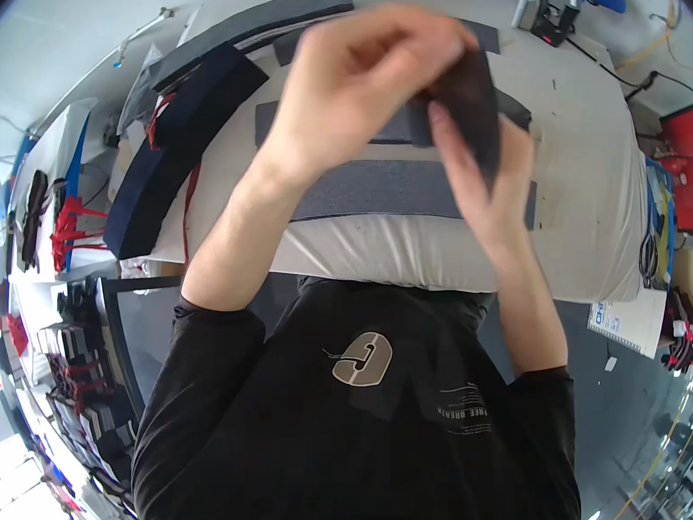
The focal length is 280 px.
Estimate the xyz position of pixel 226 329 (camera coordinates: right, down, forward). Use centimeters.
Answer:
(-12.1, 6.9, 25.7)

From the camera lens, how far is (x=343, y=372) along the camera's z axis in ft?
0.877

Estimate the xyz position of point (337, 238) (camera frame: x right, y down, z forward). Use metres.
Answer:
(-0.015, -0.037, 0.477)

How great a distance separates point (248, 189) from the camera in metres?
0.166

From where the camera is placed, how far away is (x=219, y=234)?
0.666ft

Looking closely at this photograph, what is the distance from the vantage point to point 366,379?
0.262 m

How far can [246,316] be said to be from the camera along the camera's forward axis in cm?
29.5

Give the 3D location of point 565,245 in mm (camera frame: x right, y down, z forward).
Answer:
(422, -34, 418)

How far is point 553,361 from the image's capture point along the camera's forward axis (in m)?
0.232

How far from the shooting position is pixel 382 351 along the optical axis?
313mm

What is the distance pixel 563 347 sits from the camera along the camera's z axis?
0.774ft

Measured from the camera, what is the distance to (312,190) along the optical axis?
46.4 cm
